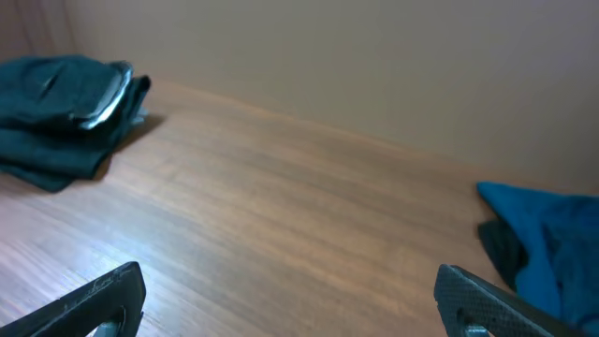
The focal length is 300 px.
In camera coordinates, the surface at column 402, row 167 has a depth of 22.0 in.
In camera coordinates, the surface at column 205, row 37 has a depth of 27.4 in.
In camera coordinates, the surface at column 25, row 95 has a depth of 19.8 in.
